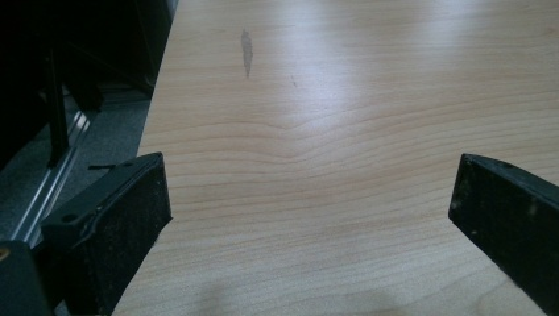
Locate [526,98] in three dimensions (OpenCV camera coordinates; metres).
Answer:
(0.184, -0.045, 0.211)

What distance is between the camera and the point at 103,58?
127.0cm

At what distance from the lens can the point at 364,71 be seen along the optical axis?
0.238 metres

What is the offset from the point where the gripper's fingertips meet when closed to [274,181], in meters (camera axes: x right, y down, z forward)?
(-0.013, 0.011, 0.052)

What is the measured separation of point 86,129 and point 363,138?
144.5 centimetres

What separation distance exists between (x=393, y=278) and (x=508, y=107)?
16.5 cm

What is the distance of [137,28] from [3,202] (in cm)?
82.9

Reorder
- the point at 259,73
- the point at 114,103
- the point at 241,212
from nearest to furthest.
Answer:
the point at 241,212 → the point at 259,73 → the point at 114,103

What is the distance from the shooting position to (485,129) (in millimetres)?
189

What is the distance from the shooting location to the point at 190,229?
14.4 cm

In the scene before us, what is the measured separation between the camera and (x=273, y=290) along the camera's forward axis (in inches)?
4.87

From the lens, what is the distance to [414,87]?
0.729 ft

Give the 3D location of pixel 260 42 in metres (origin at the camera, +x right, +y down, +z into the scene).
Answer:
(-0.018, -0.110, 0.273)

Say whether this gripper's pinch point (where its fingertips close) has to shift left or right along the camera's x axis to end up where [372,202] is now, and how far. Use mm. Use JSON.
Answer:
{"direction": "right", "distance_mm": 40}

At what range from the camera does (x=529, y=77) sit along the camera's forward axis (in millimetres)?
230

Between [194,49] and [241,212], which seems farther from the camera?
[194,49]

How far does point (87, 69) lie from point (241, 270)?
1.486 meters

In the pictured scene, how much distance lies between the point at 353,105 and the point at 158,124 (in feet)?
0.453

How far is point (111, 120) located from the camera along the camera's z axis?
132.4 cm

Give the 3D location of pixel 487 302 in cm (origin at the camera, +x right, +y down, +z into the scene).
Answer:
(8.7, 6.0, 11.9)

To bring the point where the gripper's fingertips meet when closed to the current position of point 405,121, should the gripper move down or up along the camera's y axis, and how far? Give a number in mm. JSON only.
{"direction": "up", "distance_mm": 27}

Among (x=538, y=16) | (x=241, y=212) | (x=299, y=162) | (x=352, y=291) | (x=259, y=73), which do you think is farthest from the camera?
(x=538, y=16)

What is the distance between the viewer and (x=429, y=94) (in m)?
0.217

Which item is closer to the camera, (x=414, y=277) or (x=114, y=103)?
(x=414, y=277)

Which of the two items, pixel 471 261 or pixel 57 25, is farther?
pixel 57 25

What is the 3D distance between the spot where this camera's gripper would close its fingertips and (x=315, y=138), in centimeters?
7.7

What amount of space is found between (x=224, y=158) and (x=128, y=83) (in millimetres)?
1296
